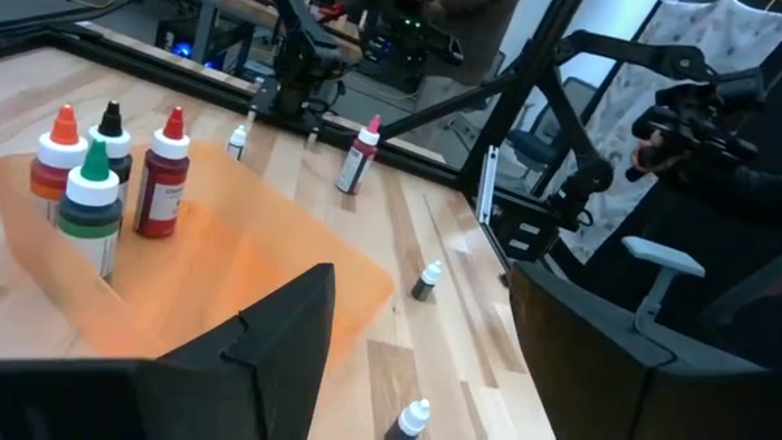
### Suppose a fan blew on the orange-topped bottle @ 63,147 from the side that faces the centre of the picture. Which way would it get pushed, left or right?
Left

### Would rotating the camera to the left push the orange-topped bottle @ 63,147 further from the centre of view?
No

